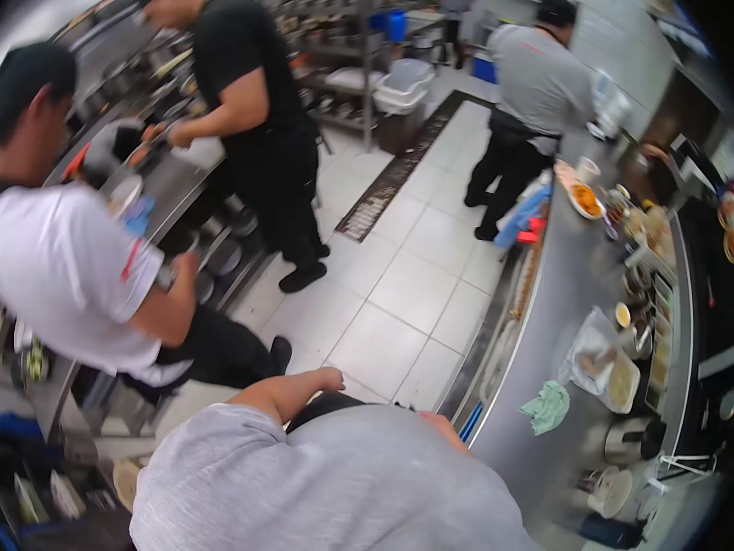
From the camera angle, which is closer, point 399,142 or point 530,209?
point 530,209

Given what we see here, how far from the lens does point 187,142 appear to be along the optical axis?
0.674m

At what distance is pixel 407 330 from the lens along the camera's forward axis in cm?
151.6

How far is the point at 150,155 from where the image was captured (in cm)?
95.6

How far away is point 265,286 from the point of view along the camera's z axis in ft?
5.204

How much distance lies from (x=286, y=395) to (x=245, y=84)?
67.0 centimetres

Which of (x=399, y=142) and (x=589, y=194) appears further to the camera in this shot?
(x=399, y=142)

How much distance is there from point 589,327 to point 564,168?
686mm

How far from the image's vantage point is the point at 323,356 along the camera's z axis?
4.660ft

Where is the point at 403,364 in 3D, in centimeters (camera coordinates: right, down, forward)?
(20.1, 47.9, 146.4)

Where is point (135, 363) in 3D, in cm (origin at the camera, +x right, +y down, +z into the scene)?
(-47.1, 18.1, 41.1)

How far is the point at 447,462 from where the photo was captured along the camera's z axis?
0.212 meters

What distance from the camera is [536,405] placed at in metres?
0.516

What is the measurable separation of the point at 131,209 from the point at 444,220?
1714 millimetres

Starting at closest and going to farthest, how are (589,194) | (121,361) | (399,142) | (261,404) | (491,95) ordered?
(261,404)
(121,361)
(589,194)
(491,95)
(399,142)

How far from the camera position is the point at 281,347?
141.6cm

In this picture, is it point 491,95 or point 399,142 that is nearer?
point 491,95

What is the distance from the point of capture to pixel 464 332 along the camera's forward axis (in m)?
1.456

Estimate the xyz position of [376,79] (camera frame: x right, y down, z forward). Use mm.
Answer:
(94, -1283, 1521)

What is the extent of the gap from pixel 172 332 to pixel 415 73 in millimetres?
2017

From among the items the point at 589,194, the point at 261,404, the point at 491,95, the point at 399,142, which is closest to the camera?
the point at 261,404

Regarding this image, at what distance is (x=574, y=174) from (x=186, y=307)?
1400 millimetres

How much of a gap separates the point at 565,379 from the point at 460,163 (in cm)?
175.1
